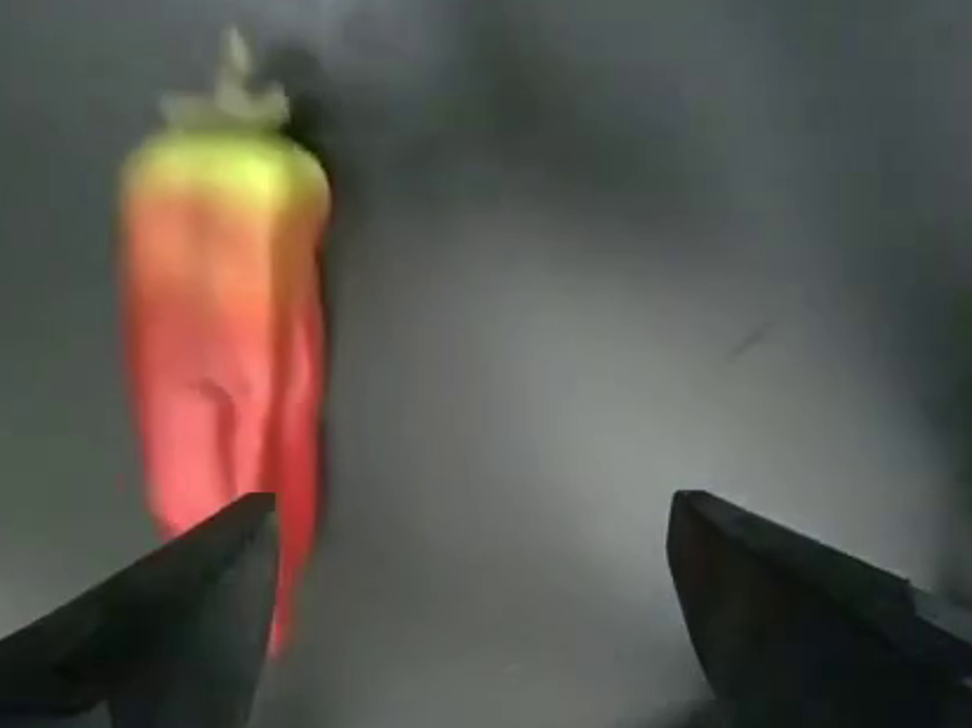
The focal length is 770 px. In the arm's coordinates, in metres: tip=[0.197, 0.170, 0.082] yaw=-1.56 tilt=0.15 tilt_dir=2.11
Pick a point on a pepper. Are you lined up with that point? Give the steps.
Pepper: at (224, 184)
Where the gripper would land: (513, 329)
Gap right in the image ≈ -0.055 m
Gap up in the image ≈ 0.039 m
Image right, in the arm's axes = (cos(yaw), sin(yaw)) = (cos(-1.56), sin(-1.56)) = (0.011, -1.000)
Image up, in the arm's axes = (-sin(yaw), cos(yaw)) = (1.000, 0.011)
Move = gap right * image right + gap up * image up = -0.055 * (0.011, -1.000) + 0.039 * (1.000, 0.011) = (0.038, 0.055) m
Target = tip + move = (0.197, 0.170) + (0.038, 0.055) = (0.235, 0.225) m
Length of the move = sqrt(0.038^2 + 0.055^2) = 0.067 m
Lined up (within 0.02 m)? 0.067 >= 0.02, so no
